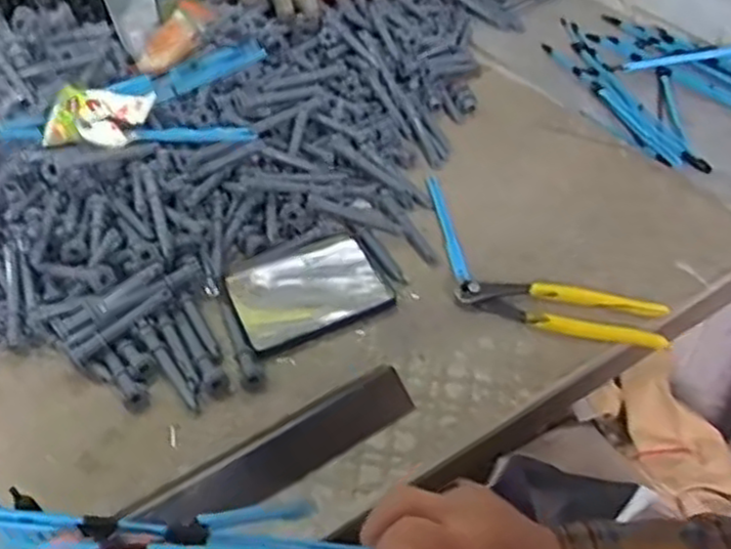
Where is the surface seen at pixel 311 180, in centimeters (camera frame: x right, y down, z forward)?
(-5.0, -8.7, 69.3)

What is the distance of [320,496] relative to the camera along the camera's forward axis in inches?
19.89

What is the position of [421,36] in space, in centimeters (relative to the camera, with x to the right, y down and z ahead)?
(6.2, -26.5, 82.6)

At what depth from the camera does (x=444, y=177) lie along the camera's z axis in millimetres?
734

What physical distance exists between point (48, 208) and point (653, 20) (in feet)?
2.32

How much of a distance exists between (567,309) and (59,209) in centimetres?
45.4

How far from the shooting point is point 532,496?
1.18 m

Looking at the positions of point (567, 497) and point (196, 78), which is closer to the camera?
point (196, 78)

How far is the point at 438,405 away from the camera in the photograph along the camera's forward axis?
0.55 metres

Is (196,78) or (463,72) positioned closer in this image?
(196,78)

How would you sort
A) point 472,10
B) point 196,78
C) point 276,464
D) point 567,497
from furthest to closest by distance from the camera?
point 567,497 → point 472,10 → point 196,78 → point 276,464

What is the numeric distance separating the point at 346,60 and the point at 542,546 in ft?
1.86

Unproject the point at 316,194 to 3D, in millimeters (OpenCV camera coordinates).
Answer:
(-45, -74, 681)

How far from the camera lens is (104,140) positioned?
688 millimetres

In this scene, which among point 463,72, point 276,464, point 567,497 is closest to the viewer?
point 276,464

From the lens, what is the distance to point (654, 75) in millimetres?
816

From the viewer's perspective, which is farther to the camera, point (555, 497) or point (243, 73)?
point (555, 497)

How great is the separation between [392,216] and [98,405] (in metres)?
0.30

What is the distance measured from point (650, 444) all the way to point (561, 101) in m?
0.51

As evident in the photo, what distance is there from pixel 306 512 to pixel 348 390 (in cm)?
8.9

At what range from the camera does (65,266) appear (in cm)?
63.6

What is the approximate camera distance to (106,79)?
78.5cm

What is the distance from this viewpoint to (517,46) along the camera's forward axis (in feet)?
2.92
